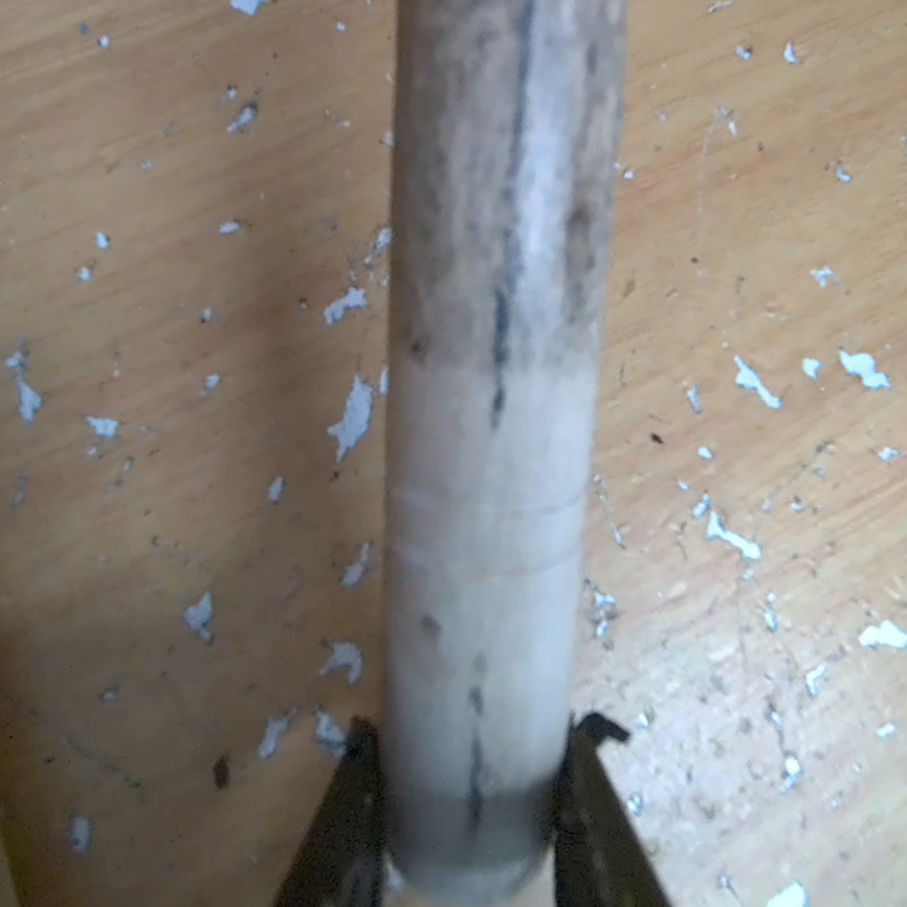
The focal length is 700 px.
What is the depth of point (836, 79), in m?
0.156
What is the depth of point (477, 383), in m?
0.069
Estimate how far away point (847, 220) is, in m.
0.151
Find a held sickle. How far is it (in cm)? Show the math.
Pixel: (499, 277)
Edges: (390, 312), (601, 321)
Size in pixels = √((601 − 390)² + (321 − 312)²) = 211 px
True size ≈ 2.1 cm
Depth = focal length × true size ÷ size in pixels = 700 × 2.1 ÷ 211 = 7.0 cm
